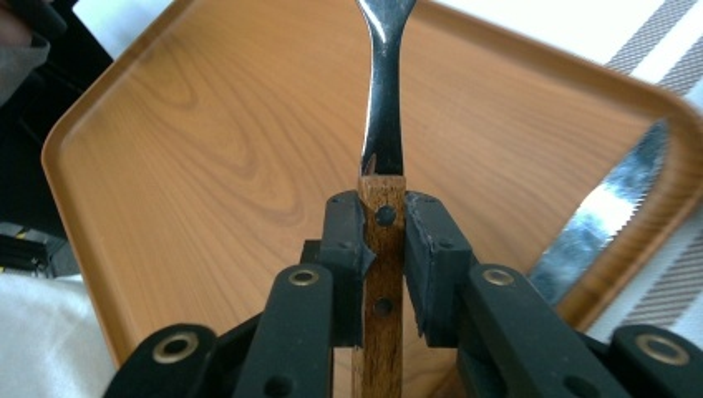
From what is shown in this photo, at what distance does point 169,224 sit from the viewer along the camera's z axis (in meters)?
0.230

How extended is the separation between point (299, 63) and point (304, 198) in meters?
0.100

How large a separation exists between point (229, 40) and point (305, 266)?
26.6 centimetres

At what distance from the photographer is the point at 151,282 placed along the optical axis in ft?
0.715

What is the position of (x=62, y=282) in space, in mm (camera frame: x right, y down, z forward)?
(-184, 53, 228)

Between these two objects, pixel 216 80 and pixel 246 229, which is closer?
pixel 246 229

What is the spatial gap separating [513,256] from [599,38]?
12.0 cm

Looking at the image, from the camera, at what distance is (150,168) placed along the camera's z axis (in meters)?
0.258

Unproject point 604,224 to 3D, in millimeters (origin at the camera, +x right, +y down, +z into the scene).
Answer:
(99, 10, 138)

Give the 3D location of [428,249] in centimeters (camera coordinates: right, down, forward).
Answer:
(1.6, 1.0, 7.5)

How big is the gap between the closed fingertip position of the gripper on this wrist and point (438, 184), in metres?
0.070

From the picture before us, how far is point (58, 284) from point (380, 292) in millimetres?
235

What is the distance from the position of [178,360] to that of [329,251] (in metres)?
0.033

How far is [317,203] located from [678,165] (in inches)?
6.11

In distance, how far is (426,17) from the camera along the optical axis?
21.2 cm

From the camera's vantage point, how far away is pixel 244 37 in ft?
0.907

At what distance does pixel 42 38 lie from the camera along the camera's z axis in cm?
33.7

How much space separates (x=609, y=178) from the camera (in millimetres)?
145

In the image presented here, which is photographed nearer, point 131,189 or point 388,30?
point 388,30

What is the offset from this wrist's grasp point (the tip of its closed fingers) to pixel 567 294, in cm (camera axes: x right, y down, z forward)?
(7.4, 2.8, 2.3)

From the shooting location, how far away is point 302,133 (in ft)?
0.709

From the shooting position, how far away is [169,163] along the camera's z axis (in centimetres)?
25.2

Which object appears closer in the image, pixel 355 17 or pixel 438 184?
pixel 438 184

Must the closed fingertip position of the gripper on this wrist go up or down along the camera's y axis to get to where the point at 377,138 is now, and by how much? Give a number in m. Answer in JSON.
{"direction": "up", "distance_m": 0.024}

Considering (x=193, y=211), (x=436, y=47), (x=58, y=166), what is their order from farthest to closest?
(x=58, y=166) → (x=193, y=211) → (x=436, y=47)

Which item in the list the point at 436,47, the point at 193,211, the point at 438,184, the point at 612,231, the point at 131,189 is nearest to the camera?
the point at 612,231

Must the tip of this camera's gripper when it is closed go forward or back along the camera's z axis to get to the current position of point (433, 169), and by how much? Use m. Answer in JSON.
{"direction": "forward", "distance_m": 0.064}
